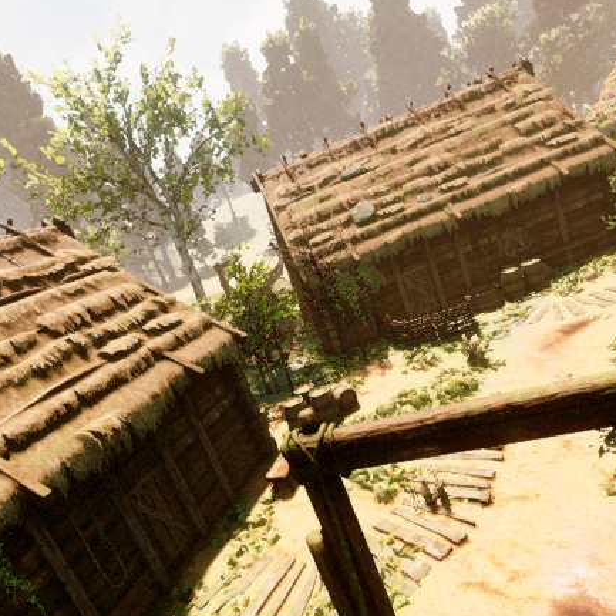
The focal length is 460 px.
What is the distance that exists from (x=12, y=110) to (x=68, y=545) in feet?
294

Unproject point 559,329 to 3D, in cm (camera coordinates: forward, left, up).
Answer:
(1368, -709, -70)

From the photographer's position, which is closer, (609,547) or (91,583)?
(609,547)

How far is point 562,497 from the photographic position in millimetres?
7575

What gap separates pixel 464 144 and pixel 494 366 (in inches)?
430

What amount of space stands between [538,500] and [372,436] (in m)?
5.41

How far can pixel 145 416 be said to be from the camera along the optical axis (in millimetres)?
8310

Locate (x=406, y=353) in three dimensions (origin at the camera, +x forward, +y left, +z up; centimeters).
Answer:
(1546, -321, -159)

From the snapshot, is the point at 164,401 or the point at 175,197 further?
the point at 175,197

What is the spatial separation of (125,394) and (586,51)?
8802cm

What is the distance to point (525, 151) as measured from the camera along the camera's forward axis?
19.2 meters

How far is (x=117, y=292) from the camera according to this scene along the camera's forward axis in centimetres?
1086

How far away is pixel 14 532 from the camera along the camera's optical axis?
19.9ft

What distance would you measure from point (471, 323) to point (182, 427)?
1089cm

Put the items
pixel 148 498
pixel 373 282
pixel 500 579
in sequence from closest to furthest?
pixel 500 579
pixel 148 498
pixel 373 282

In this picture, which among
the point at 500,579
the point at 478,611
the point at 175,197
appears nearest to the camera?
the point at 478,611

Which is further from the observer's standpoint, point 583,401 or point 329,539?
point 329,539

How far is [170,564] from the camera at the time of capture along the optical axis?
8425mm

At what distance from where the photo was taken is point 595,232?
1923 cm

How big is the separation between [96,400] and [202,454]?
2.91 m

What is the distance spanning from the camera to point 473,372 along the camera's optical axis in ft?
42.3

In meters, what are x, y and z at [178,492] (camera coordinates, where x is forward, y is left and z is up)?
(9.02, 2.74, -3.91)

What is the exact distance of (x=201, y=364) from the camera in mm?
10093
